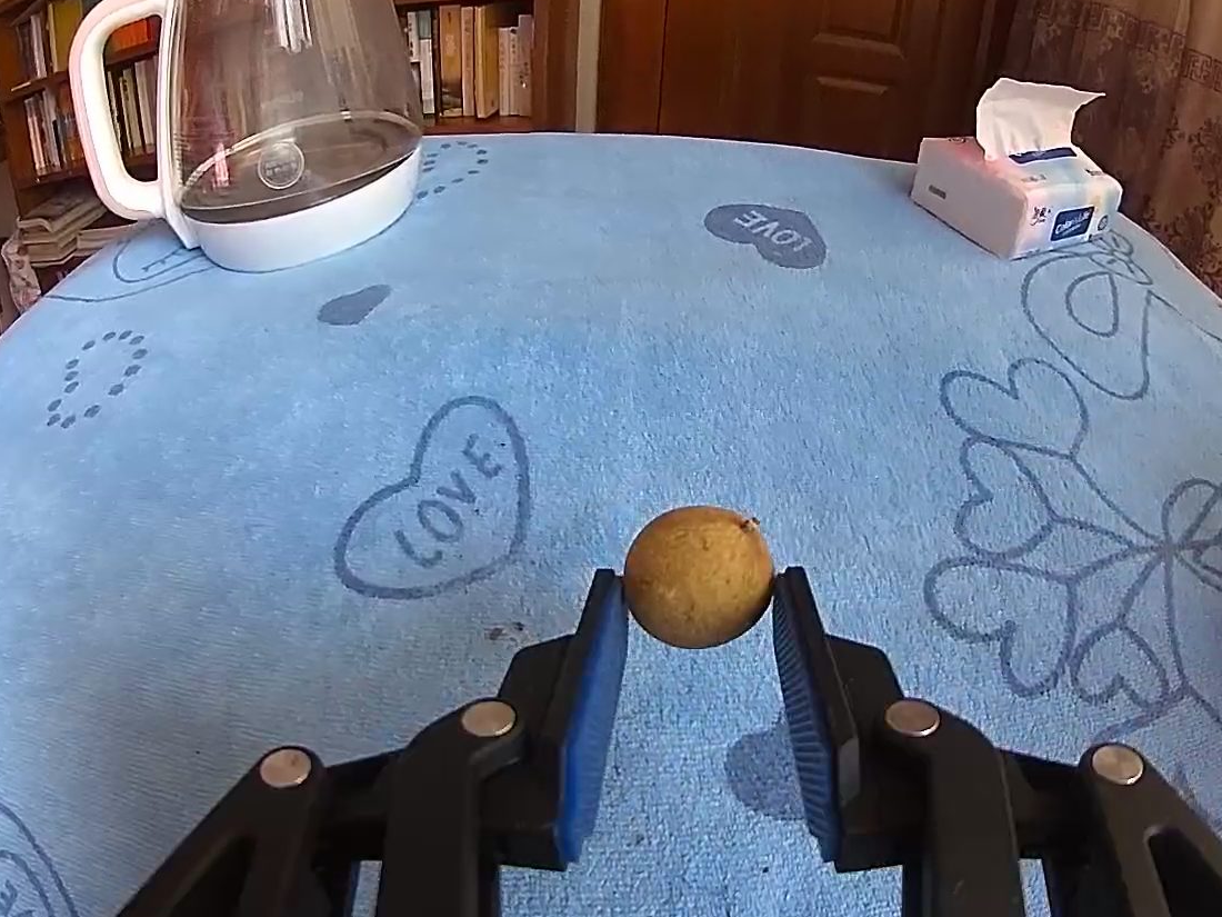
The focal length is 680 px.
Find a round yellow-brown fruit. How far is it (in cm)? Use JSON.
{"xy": [699, 576], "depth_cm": 11.0}
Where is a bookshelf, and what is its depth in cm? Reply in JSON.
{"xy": [474, 15], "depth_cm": 99.5}
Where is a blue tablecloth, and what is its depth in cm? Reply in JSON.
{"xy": [597, 348], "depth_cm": 26.0}
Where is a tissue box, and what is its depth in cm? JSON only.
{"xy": [1019, 198], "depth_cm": 35.0}
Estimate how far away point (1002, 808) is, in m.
0.060
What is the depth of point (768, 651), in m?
0.171
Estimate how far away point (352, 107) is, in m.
0.291
